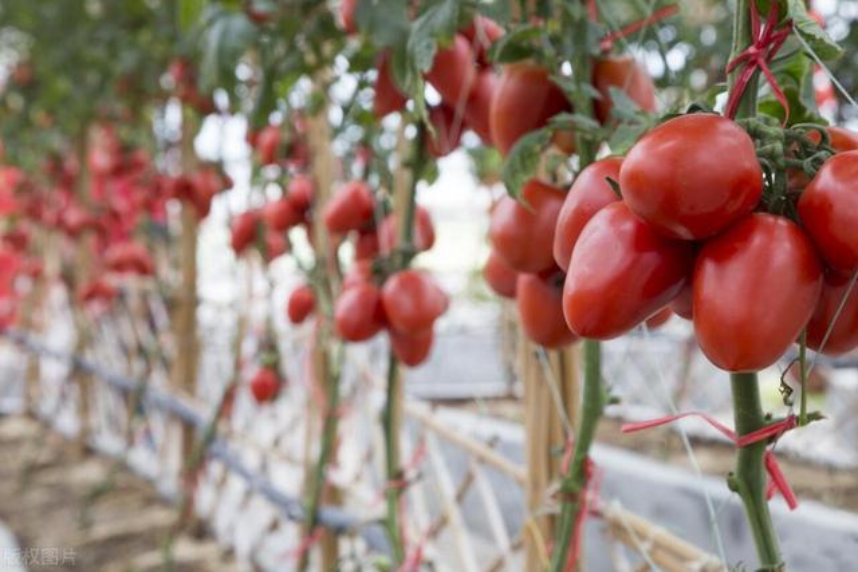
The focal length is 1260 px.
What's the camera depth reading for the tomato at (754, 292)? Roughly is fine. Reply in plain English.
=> Close to 54 cm.
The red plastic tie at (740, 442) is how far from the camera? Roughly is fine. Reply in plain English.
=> 57 cm, roughly.
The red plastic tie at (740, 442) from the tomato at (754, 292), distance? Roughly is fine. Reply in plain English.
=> It's about 8 cm.
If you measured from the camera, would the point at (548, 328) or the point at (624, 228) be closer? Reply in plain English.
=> The point at (624, 228) sits closer.
